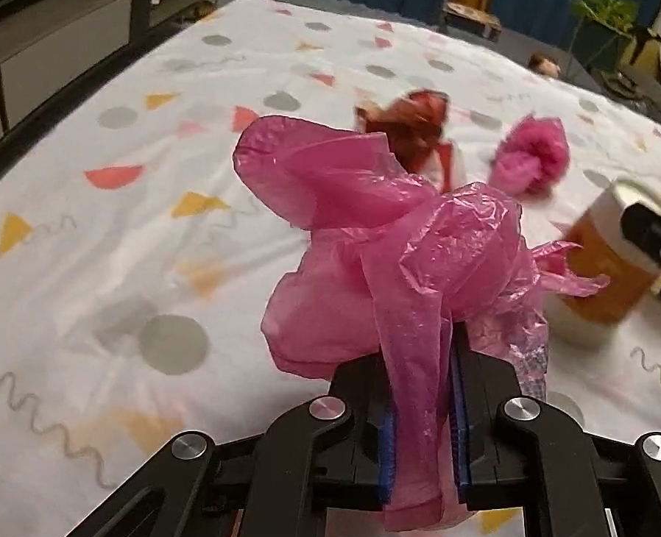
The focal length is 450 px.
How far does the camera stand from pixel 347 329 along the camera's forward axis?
9.6cm

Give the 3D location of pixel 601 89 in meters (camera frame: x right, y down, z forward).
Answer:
(0.659, -0.440, 0.897)

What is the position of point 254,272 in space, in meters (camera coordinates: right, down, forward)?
(-0.039, 0.003, 0.227)

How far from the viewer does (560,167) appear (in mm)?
306

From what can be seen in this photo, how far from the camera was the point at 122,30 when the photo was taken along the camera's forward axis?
1.309 metres

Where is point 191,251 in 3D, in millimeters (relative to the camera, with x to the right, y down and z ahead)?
(-74, -7, 228)

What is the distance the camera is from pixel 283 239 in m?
0.247

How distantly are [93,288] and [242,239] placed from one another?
86 mm

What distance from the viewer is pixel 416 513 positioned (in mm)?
94

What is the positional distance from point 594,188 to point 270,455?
39.2cm

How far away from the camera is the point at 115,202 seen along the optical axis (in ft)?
0.790

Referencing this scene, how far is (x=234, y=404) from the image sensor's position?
17.8cm

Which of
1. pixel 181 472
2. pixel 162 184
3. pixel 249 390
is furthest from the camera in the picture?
pixel 162 184

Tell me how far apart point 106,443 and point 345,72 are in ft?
1.259

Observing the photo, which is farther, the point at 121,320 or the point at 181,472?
the point at 121,320

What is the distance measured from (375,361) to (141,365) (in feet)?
0.422

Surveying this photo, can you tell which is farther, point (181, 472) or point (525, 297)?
point (525, 297)

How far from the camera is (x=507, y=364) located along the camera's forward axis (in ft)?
0.293

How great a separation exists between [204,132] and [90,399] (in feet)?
0.670

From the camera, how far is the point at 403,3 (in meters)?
2.773

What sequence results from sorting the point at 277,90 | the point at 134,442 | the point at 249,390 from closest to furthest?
the point at 134,442, the point at 249,390, the point at 277,90

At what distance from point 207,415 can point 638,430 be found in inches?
8.38

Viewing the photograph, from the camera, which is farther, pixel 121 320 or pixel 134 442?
pixel 121 320
